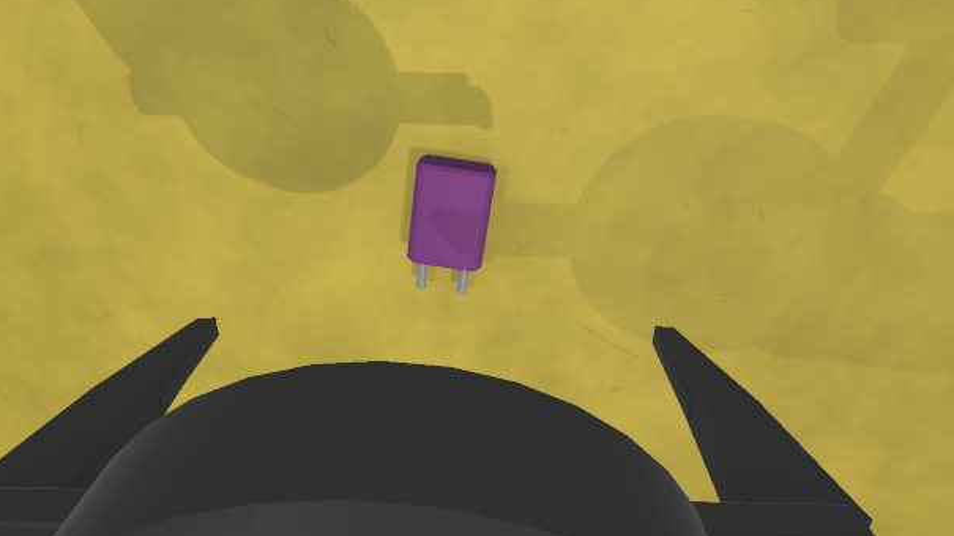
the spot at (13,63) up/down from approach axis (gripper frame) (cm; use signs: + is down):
-4.2
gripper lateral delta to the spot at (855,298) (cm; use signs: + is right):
+18.5
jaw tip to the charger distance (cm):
10.2
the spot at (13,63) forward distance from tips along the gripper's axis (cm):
12.7
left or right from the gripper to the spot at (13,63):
left
